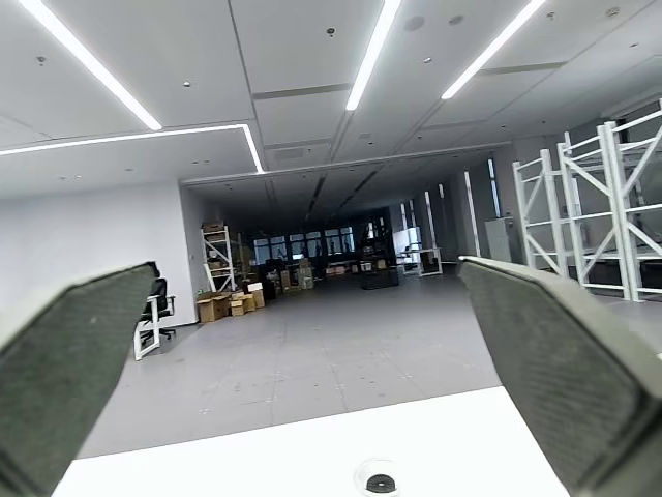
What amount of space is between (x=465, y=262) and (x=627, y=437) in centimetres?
5.1

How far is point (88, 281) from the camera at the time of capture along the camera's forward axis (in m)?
0.065

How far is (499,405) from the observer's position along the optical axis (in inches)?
17.44

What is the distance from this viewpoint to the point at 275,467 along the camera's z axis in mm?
389

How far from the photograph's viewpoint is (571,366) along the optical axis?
0.056 meters

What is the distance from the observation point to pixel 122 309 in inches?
2.98

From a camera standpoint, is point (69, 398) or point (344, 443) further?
point (344, 443)

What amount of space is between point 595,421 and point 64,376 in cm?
9.5

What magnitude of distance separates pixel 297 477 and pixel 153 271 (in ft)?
1.221

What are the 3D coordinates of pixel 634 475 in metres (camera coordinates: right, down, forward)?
(0.046, 0.033, 0.046)

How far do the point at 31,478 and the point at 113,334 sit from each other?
0.029m

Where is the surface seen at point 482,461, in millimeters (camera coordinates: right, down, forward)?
(170, 222, 346)

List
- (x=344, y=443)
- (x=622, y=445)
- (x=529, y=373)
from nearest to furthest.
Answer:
(x=622, y=445) → (x=529, y=373) → (x=344, y=443)

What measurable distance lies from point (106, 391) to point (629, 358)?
0.099 metres

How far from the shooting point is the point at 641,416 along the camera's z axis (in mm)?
44

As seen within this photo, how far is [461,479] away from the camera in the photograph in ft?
1.068

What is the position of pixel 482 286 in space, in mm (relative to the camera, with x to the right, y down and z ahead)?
(41, 7, 83)

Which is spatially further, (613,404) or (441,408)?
(441,408)

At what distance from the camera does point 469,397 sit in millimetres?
477

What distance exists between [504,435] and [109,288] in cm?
45.9

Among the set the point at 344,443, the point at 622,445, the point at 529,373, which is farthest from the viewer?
the point at 344,443

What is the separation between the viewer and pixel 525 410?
7.0cm

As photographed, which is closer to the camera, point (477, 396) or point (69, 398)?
point (69, 398)
